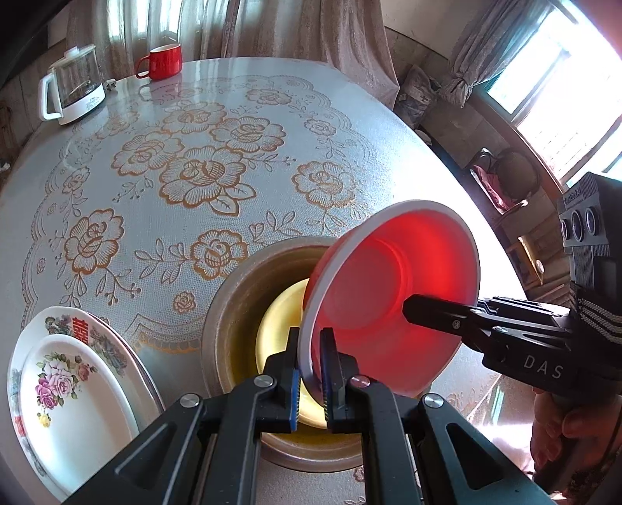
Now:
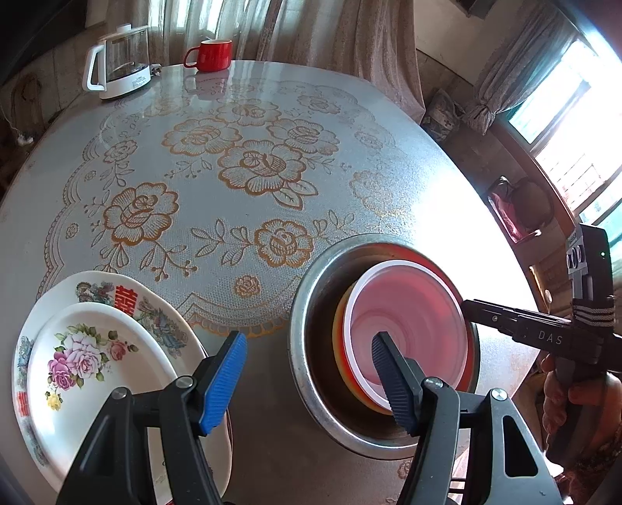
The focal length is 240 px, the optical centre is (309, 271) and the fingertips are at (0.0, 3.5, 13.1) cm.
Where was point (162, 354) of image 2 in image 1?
[110, 375]
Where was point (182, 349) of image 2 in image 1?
[124, 369]
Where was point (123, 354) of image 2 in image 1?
[88, 374]
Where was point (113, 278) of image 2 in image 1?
[69, 311]
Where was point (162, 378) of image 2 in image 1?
[115, 395]
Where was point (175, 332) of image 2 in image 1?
[117, 355]
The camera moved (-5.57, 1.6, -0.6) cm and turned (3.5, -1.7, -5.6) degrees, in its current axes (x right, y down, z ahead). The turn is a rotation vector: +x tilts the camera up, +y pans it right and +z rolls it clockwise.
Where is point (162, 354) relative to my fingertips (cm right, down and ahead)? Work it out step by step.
Same point in image 1: (110, 375)
Lens distortion: too large to triangulate
Depth ≈ 12.0 cm
Right of the camera ≈ -9.0 cm
Down from the camera ≈ 5.1 cm
From the fingertips = (right, down, depth) - fingertips = (-9.0, 5.1, 12.0) - (0.0, 3.5, 13.1) = (-9.0, 1.6, -1.1) cm
Between the fingers? no
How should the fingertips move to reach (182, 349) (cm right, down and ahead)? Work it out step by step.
Same point in image 1: (124, 369)
Lens distortion: too large to triangulate
Depth ≈ 12.8 cm
Right of the camera ≈ -7.9 cm
Down from the camera ≈ 4.8 cm
From the fingertips = (right, down, depth) - fingertips = (-7.9, 4.8, 12.8) - (0.0, 3.5, 13.1) = (-7.9, 1.3, -0.3) cm
Between the fingers? no
